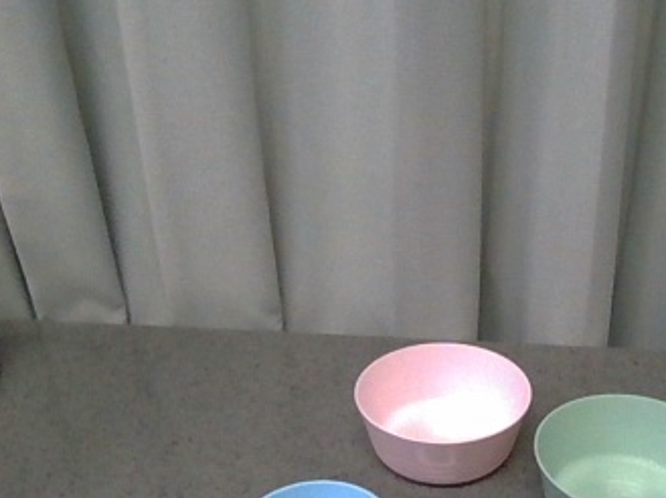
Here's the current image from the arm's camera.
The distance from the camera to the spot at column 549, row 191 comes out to 0.625m.
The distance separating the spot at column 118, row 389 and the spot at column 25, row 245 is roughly 0.158m.
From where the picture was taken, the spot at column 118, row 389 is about 0.650m away.
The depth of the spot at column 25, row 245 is 0.719m.
